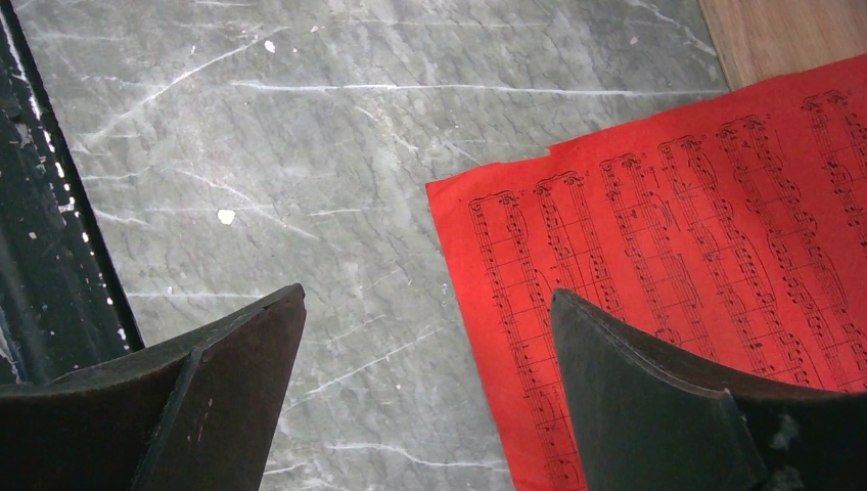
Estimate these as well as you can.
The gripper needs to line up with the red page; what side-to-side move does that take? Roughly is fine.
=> Right 6 inches.
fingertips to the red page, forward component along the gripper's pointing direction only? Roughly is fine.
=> Around 4 inches.
